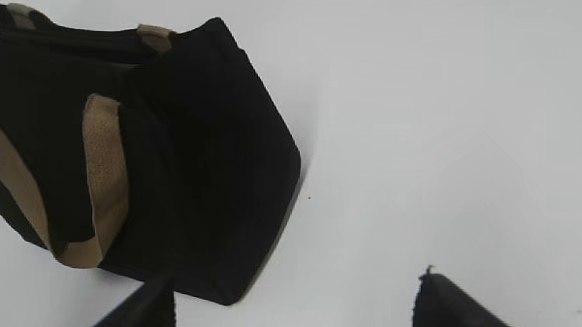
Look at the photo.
lateral offset of the bag at (210, 146) from the gripper fingers? (in mm) -> Left: 53mm
how far in front of the tool tip is the bag at (210, 146), along the approach
(in mm) -> 212mm
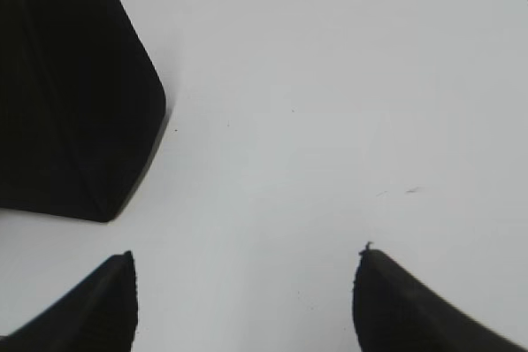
lateral offset of the bag at (62, 116) from the gripper fingers? (in mm) -> Left: 129mm
how far in front of the tool tip is the bag at (62, 116), along the approach
(in mm) -> 215mm
